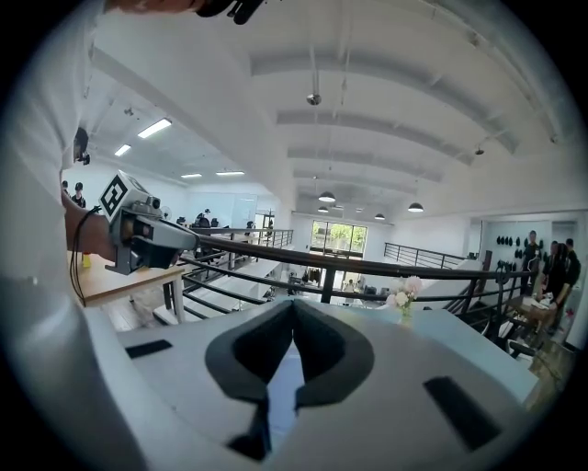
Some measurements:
In this image, which is closer: the point at <257, 155> or the point at <180, 157>? -> The point at <257, 155>
How far off is the point at <180, 157> from the point at <340, 109>, in m? -> 5.43 m
I want the one farther from the camera, the point at <414, 235> or the point at <367, 117>. -> The point at <414, 235>
How far is it from the point at <245, 127> over to the point at <414, 235>, in m? -> 6.65 m
What's the straight distance from the point at <367, 117> over to the point at <257, 155>, in m? -> 2.58 m
Quick one: depth of the point at <340, 109>, in m? -> 2.30 m
